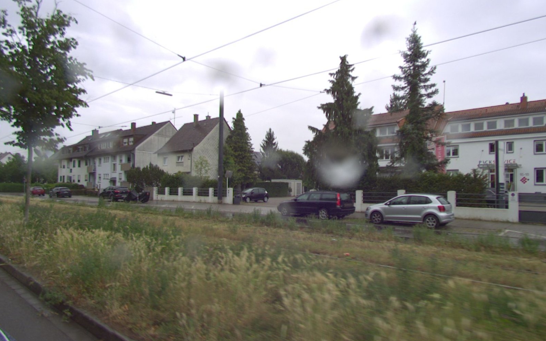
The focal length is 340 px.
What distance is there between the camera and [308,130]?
25875 mm

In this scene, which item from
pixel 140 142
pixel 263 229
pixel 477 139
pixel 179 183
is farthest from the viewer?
pixel 140 142

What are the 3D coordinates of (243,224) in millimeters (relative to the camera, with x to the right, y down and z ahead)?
(-1277, 2278, 14775)

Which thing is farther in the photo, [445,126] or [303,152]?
[445,126]

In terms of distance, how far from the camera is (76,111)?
30.1 ft

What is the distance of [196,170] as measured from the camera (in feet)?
140

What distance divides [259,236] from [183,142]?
3795 centimetres

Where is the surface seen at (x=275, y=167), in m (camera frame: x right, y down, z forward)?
(0.51, -0.65, 69.73)

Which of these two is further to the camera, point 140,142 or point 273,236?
point 140,142

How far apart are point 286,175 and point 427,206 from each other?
5885 centimetres

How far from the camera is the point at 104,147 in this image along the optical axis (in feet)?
205

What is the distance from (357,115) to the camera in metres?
23.3

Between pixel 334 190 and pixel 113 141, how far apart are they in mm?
55087

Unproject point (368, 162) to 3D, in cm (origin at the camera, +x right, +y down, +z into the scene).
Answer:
(639, -52, 2271)

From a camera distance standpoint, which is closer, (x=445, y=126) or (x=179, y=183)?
(x=179, y=183)

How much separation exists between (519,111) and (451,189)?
2911cm

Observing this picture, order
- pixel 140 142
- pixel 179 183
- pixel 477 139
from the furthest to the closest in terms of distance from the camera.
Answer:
pixel 140 142
pixel 477 139
pixel 179 183

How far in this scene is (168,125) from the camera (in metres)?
56.8

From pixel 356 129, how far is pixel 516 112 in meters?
28.0

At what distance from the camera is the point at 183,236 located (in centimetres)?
1154

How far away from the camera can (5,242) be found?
7.57 meters

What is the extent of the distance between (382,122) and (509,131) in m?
16.7

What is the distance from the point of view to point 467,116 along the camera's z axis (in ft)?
143
